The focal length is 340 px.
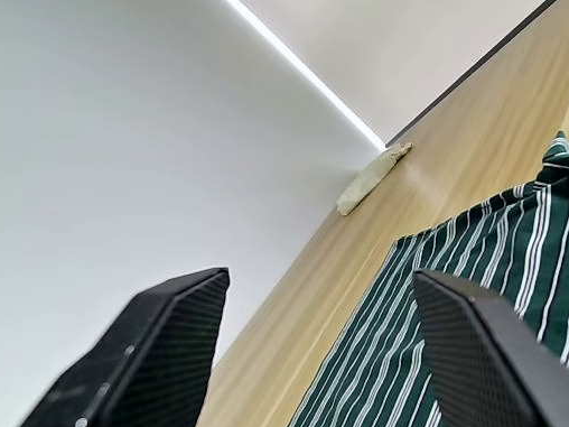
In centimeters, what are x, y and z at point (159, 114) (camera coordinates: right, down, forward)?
(-27.6, -21.8, 80.4)

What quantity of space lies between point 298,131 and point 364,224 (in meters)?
0.39

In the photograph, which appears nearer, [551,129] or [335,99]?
[551,129]

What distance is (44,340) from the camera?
594 millimetres

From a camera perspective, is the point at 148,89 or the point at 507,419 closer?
the point at 507,419

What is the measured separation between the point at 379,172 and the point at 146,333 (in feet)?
2.63

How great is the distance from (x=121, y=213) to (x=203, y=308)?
692 mm

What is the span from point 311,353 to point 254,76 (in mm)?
747

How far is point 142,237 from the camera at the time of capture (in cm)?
70.9

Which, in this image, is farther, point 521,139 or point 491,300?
point 521,139

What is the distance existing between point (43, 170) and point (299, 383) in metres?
0.61

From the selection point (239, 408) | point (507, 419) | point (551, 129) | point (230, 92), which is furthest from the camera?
point (230, 92)

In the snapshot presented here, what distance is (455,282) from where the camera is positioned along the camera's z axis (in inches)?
3.04

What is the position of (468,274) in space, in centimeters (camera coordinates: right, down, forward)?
(14.7, 4.8, 25.6)

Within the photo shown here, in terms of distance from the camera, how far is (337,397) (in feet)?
1.04

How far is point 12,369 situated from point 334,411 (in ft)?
1.82

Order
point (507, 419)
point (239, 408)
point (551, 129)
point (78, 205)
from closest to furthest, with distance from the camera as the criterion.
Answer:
1. point (507, 419)
2. point (551, 129)
3. point (239, 408)
4. point (78, 205)

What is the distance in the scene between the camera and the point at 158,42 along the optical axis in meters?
0.86

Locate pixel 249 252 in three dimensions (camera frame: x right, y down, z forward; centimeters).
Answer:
(-8.2, 9.3, 79.6)

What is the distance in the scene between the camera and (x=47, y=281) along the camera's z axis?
62.1cm

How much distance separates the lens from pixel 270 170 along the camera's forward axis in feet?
2.86

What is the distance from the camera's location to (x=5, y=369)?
0.56 meters

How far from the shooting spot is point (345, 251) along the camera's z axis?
0.63 meters
